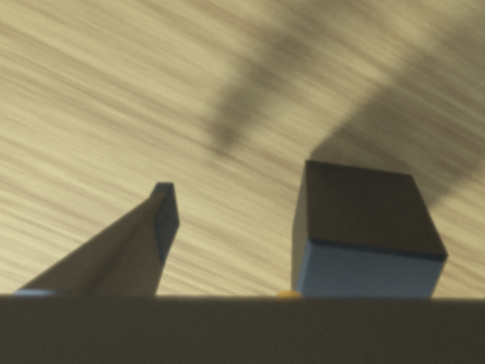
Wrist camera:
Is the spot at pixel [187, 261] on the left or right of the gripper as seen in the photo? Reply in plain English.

The side of the gripper that the spot at pixel [187, 261] is on is the left.

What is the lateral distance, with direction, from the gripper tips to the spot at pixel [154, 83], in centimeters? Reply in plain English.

The side offset from the fingertips to the spot at pixel [154, 83] works out to 5.8 centimetres to the left.

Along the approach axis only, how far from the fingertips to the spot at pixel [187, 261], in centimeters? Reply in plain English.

The approach-axis offset between the TCP and the spot at pixel [187, 261] is 1.2 centimetres.

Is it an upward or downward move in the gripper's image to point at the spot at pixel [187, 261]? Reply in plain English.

In the gripper's camera frame, the direction toward the spot at pixel [187, 261] is down.

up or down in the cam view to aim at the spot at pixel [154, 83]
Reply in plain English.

Going by the hand-eye camera, the hand must shift toward the spot at pixel [154, 83] up.

